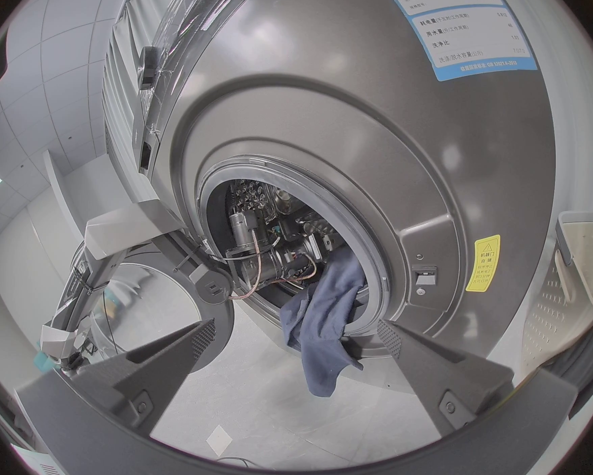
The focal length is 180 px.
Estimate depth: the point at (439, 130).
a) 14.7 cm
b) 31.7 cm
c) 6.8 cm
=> c)
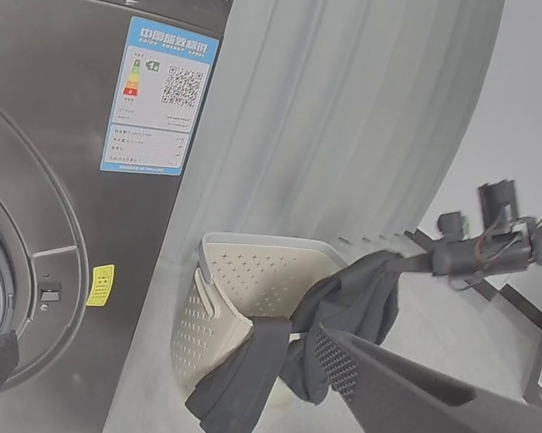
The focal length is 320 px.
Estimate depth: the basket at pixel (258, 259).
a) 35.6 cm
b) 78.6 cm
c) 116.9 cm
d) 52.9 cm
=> b)
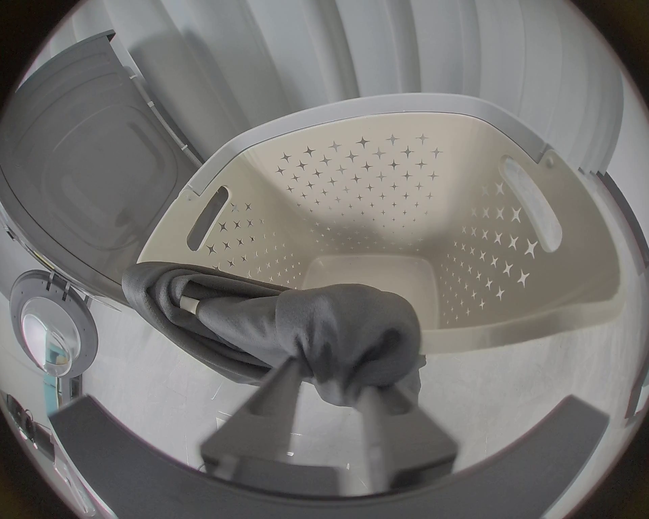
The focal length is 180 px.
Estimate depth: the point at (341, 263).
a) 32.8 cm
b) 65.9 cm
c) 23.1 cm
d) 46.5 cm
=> d)
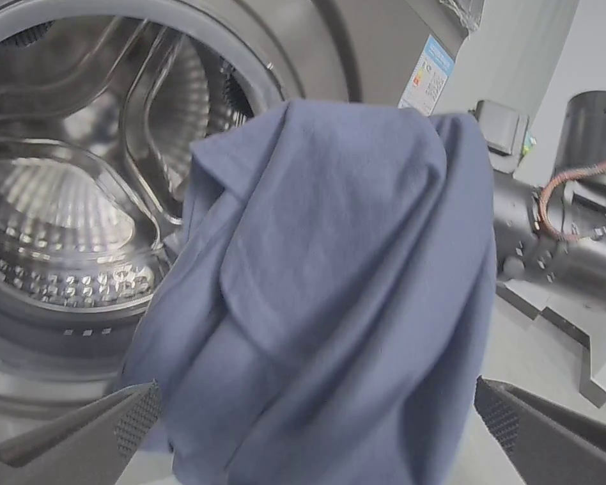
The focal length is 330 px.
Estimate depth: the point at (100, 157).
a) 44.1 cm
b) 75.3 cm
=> a)
